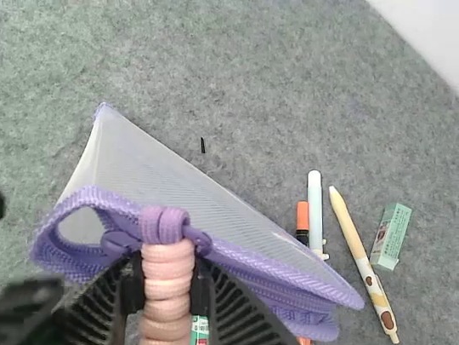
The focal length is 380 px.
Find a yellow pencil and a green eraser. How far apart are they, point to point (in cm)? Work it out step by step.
Yellow pencil: pixel (361, 256), depth ≈ 33.3 cm
Green eraser: pixel (391, 236), depth ≈ 33.4 cm
Offset across the image ≈ 3.1 cm
Depth offset = 33.4 - 33.3 = 0.1 cm
Straight-line distance = sqrt(offset across the image^2 + depth offset^2) = sqrt(3.1^2 + 0.1^2) = 3.1 cm
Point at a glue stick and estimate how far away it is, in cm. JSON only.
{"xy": [200, 342], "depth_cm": 30.5}
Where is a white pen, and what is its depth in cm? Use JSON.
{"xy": [314, 209], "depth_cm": 33.6}
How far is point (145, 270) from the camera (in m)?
0.133
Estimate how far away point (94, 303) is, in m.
0.108
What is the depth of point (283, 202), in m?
0.337
